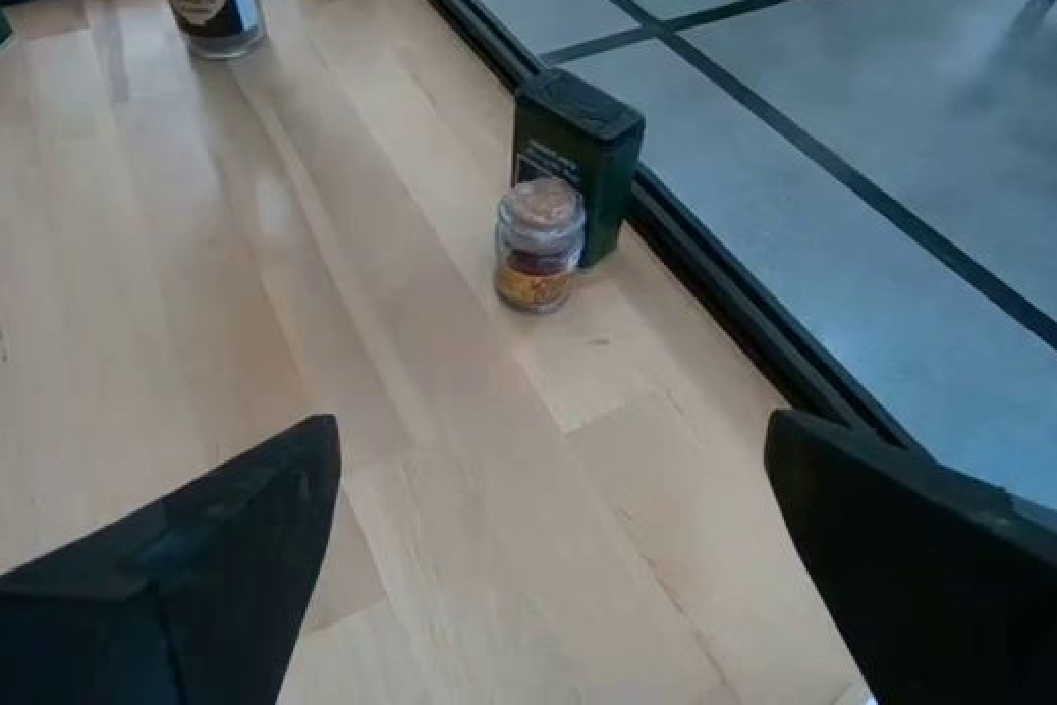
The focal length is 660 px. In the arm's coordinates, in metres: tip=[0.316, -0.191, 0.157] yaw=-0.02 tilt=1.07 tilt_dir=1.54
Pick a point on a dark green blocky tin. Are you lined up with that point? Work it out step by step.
Dark green blocky tin: at (577, 135)
Where the gripper would land if it went straight down: (503, 685)
Error right in the image ≈ 0.032 m
Error up in the image ≈ 0.202 m
Image right, in the arm's axes = (cos(yaw), sin(yaw)) = (cos(-0.02), sin(-0.02)) = (1.000, -0.020)
Image up, in the arm's axes = (-sin(yaw), cos(yaw)) = (0.020, 1.000)
Move = error right × image right + error up × image up = 0.032 × (1.000, -0.020) + 0.202 × (0.020, 1.000) = (0.036, 0.201) m
New position = tip + move = (0.316, -0.191) + (0.036, 0.201) = (0.352, 0.010) m
Distance to move = √(0.036² + 0.201²) = 0.204 m
Lined up (within 0.02 m)? 0.204 ≥ 0.02, so no
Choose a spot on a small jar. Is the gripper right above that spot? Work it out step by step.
Small jar: at (540, 208)
Where the gripper would land if it went straight down: (503, 685)
Error right in the image ≈ 0.015 m
Error up in the image ≈ 0.176 m
Image right, in the arm's axes = (cos(yaw), sin(yaw)) = (cos(-0.02), sin(-0.02)) = (1.000, -0.020)
Image up, in the arm's axes = (-sin(yaw), cos(yaw)) = (0.020, 1.000)
Move = error right × image right + error up × image up = 0.015 × (1.000, -0.020) + 0.176 × (0.020, 1.000) = (0.019, 0.176) m
New position = tip + move = (0.316, -0.191) + (0.019, 0.176) = (0.335, -0.015) m
Distance to move = √(0.019² + 0.176²) = 0.177 m
Lined up (within 0.02 m)? 0.177 ≥ 0.02, so no
